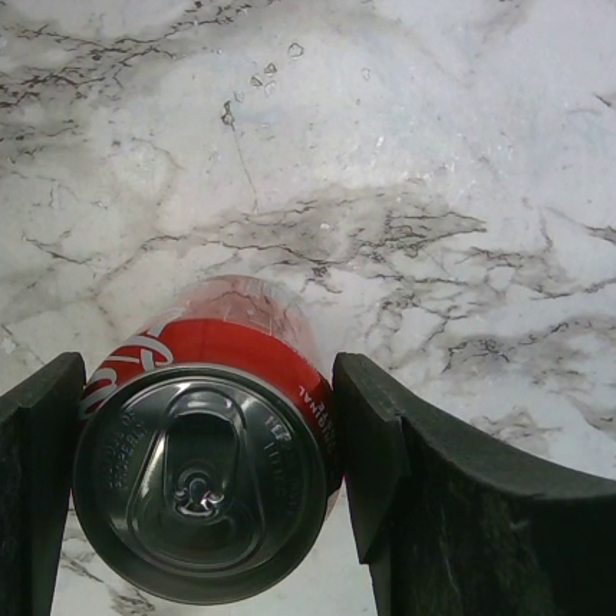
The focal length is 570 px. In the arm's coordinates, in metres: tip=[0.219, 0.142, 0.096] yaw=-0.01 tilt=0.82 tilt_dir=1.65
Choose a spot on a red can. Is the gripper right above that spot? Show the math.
Red can: pixel (204, 480)
Where the gripper would land: (212, 364)
Offset right in the picture ≈ 0.003 m
Offset up in the picture ≈ -0.017 m
Picture right, in the arm's axes = (cos(yaw), sin(yaw)) = (cos(-0.01), sin(-0.01)) = (1.000, -0.010)
Picture up, in the arm's axes = (-sin(yaw), cos(yaw)) = (0.010, 1.000)
Move = offset right * picture right + offset up * picture up = 0.003 * (1.000, -0.010) + (-0.017) * (0.010, 1.000) = (0.003, -0.017) m
Target = tip + move = (0.219, 0.142) + (0.003, -0.017) = (0.222, 0.125) m
Distance to move = sqrt(0.003^2 + (-0.017)^2) = 0.017 m
Lined up (within 0.02 m)? 0.017 < 0.02, so yes
